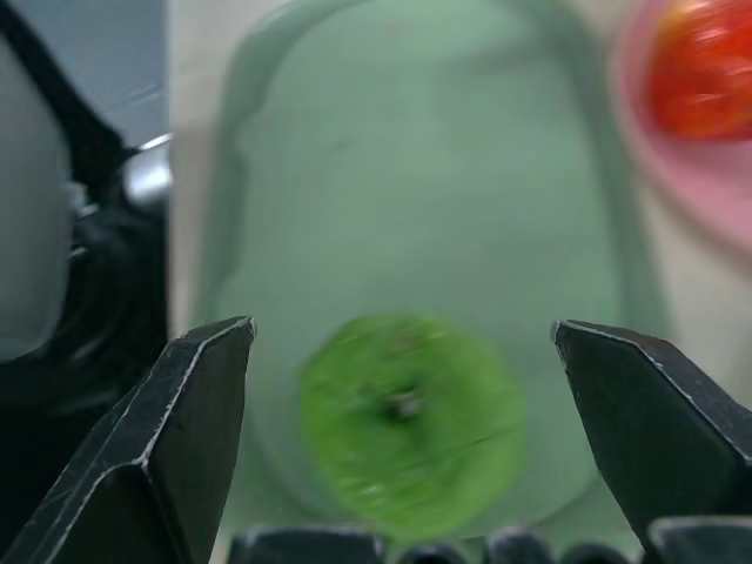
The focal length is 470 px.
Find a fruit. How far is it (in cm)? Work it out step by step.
Location: (414, 410)
Endpoints: (343, 328), (479, 509)
Size in pixels = √((479 − 343)² + (509 − 328)²) = 226 px
Real size ≈ 6.3 cm
Distance = focal length × real size / size in pixels = 470 × 6.3 / 226 = 13.1 cm
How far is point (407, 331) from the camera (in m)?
0.139
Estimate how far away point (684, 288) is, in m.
0.189
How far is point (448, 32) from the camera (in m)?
0.254
